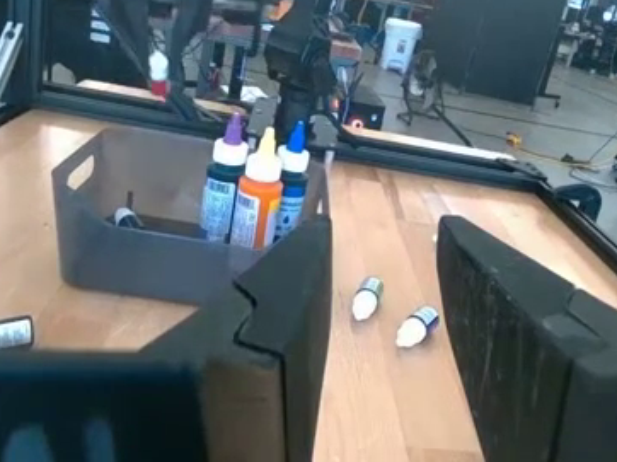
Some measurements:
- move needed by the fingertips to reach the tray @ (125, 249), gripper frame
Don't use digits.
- Left: fourteen centimetres, down: thirteen centimetres and forward: twenty-one centimetres.
